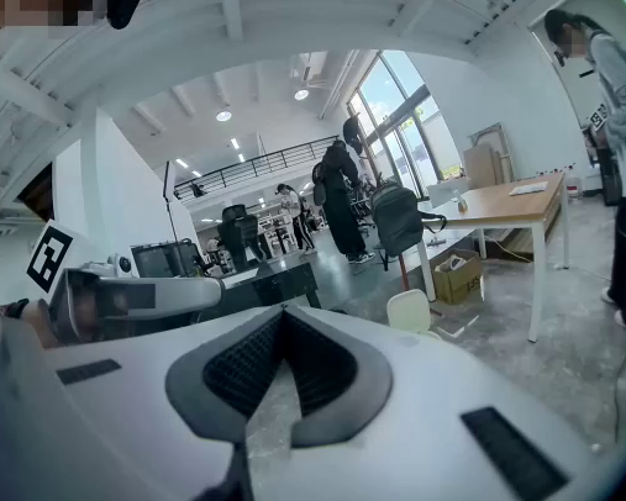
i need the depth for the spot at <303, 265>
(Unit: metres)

0.934 m

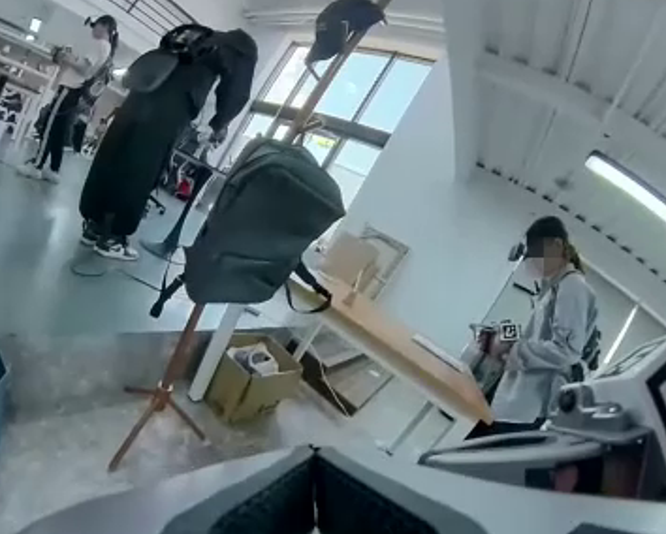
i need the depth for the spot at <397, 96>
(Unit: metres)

4.571 m

